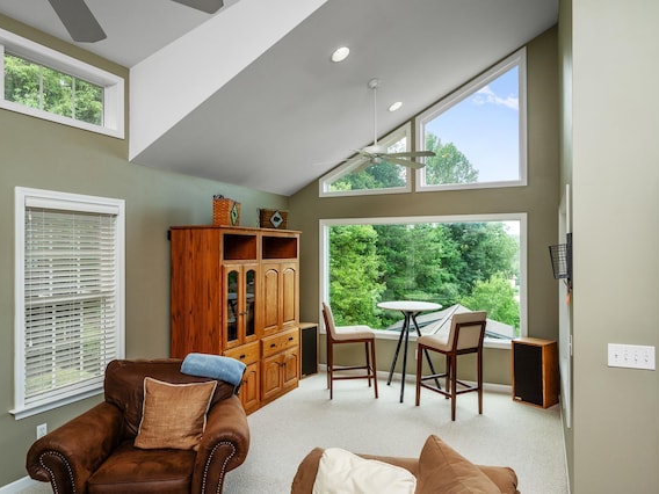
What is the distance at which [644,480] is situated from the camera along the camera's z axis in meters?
2.00

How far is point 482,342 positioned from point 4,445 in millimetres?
3899

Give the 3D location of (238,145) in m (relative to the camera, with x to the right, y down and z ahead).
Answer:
(-0.86, -0.96, 4.23)

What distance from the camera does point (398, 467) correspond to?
5.38 ft

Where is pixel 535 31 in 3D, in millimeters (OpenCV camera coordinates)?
(2154, -2251, 4647)

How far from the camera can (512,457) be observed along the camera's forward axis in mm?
3401

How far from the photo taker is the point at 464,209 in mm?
5199

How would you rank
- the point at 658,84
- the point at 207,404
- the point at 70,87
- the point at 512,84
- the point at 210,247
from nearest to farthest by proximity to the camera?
the point at 658,84
the point at 207,404
the point at 70,87
the point at 210,247
the point at 512,84

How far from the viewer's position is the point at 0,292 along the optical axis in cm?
277

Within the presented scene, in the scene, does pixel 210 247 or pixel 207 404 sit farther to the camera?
pixel 210 247

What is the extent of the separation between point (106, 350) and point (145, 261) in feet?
2.57

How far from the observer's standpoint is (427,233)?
215 inches

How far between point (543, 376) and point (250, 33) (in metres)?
4.12

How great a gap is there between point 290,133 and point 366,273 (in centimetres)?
221

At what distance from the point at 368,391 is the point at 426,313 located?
1.25 m

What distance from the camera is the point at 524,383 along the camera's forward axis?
459 cm

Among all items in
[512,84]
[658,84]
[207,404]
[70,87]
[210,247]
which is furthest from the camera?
[512,84]

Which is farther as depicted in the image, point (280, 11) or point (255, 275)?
point (255, 275)

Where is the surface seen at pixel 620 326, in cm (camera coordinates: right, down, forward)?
(135, 37, 206)

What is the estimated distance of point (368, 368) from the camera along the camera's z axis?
5.01 metres

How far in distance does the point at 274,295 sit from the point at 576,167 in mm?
3302

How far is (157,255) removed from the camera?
3.95m
